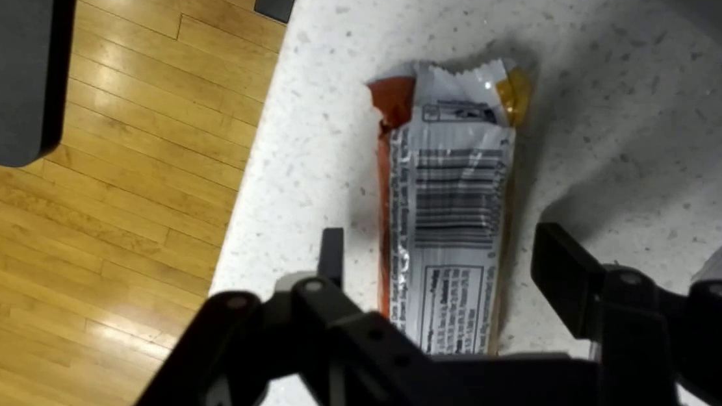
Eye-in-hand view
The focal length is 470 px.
Is the orange packet at 449,217 more remote from the camera than point 113,106?
A) Yes
B) No
=> B
Is point 414,114 more remote from the camera than point 151,231?
A) No
B) Yes
=> A
Is point 544,333 more remote from the camera than point 132,117?
A) Yes
B) No
=> B
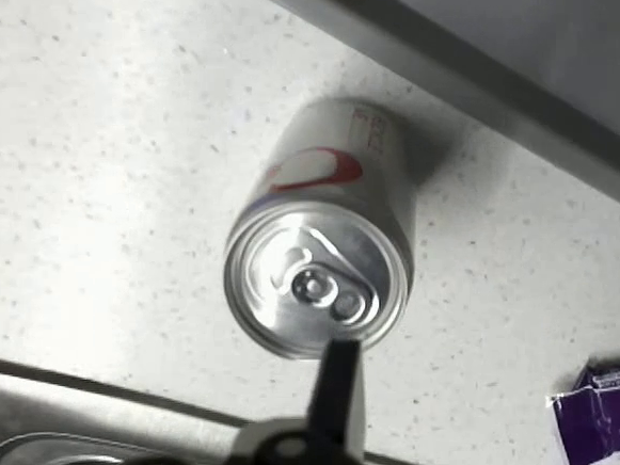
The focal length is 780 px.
Is point 15,463 more remote from the camera than point 481,325?
A) No
B) Yes
=> B
Is point 353,70 more remote from the camera than point 40,407?
A) Yes
B) No
=> B
Is point 472,464 more remote from the camera than point 498,175?
A) Yes
B) No
=> A
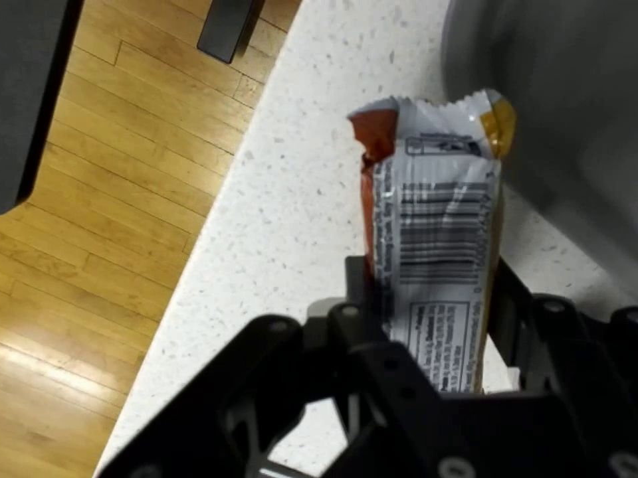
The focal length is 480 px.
Is the orange packet at 437,232 more remote from the camera than point 277,227?
A) Yes
B) No
=> B
Is point 73,182 more remote from the camera than point 551,88?
A) No
B) Yes
=> B
Is point 581,433 more remote from the camera than point 287,158?
A) Yes
B) No
=> B
